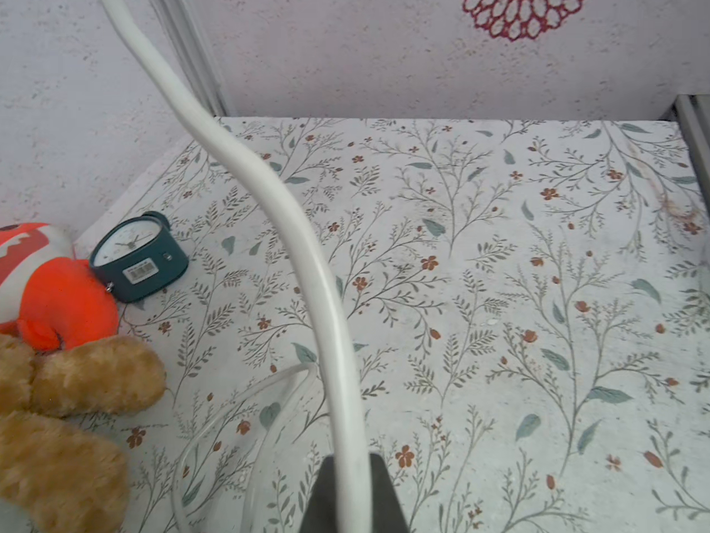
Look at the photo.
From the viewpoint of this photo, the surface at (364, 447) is 2.8 in away.
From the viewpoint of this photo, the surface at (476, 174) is 18.1 in away.
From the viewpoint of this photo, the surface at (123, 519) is 11.6 in away.
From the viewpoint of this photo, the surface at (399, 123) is 22.0 in away.
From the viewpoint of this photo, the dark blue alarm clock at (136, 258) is 16.0 in away.
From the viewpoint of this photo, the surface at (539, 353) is 12.3 in away.
